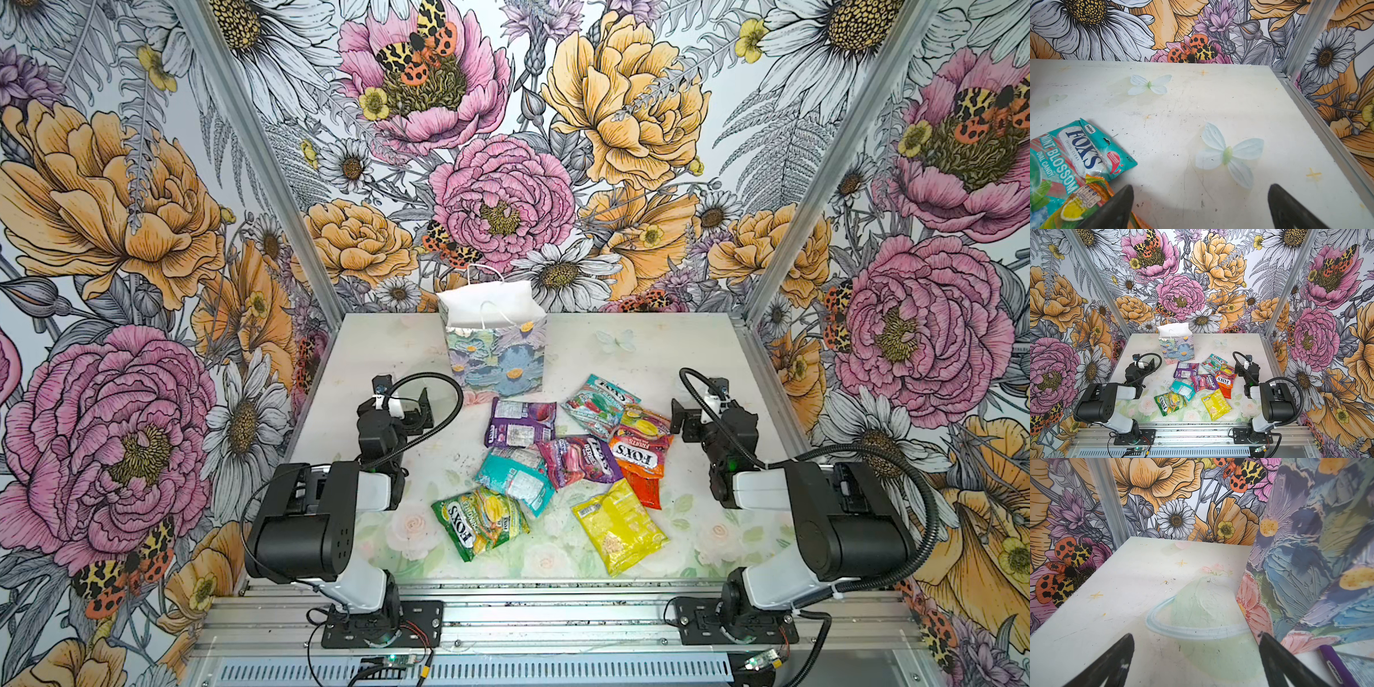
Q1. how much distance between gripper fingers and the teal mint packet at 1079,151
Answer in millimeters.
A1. about 181 mm

